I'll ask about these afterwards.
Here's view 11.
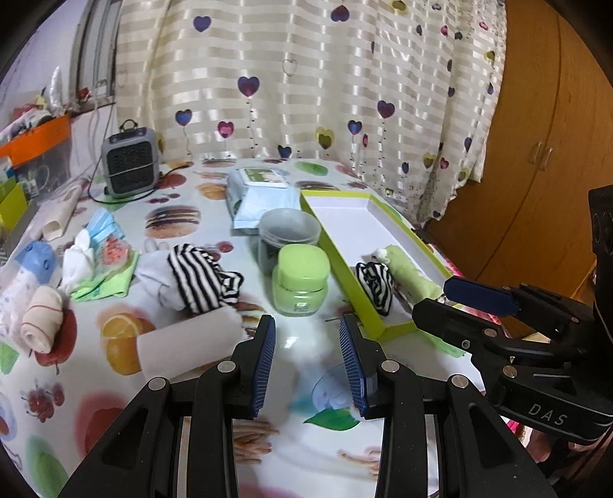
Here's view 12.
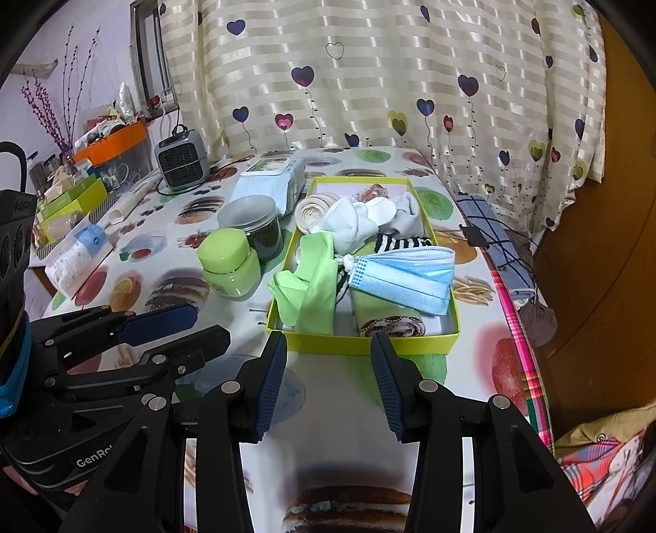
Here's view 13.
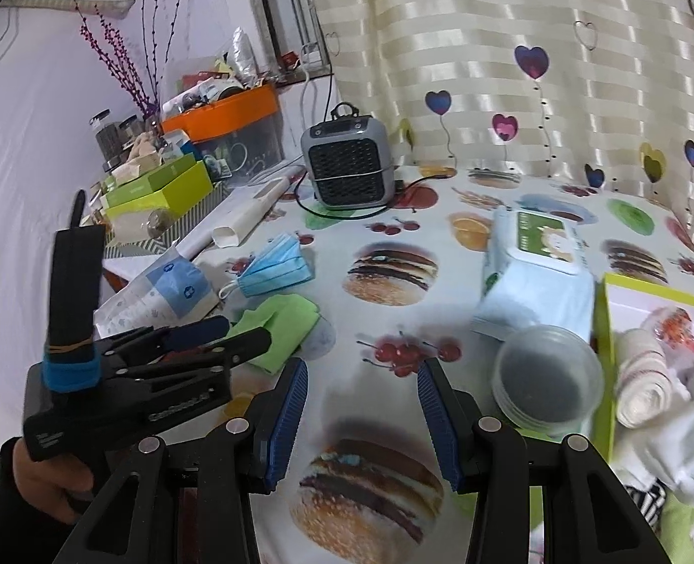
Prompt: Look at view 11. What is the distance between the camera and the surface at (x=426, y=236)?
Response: 43.4 cm.

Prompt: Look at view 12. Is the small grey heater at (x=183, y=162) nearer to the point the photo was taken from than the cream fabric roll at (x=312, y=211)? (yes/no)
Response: No.

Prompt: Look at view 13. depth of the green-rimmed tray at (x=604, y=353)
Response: 16.9 cm.

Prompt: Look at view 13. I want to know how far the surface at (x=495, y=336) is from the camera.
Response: 20.3 cm.

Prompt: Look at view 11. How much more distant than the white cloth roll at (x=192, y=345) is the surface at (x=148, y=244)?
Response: 4.5 cm.

